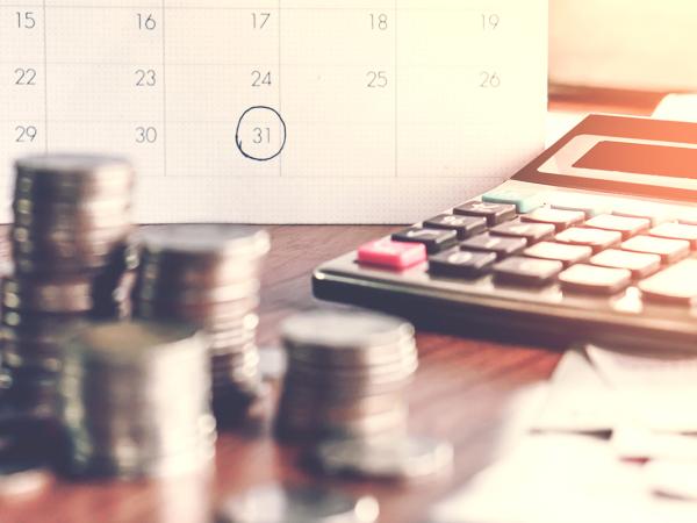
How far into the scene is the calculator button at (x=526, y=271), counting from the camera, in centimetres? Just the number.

41.7

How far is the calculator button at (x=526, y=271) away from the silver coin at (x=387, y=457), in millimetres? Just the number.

92

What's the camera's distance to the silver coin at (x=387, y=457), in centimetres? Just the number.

33.7

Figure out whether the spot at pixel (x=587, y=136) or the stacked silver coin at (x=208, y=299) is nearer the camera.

stacked silver coin at (x=208, y=299)

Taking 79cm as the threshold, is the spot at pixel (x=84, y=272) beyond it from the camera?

No.

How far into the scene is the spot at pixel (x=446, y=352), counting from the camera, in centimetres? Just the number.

40.7

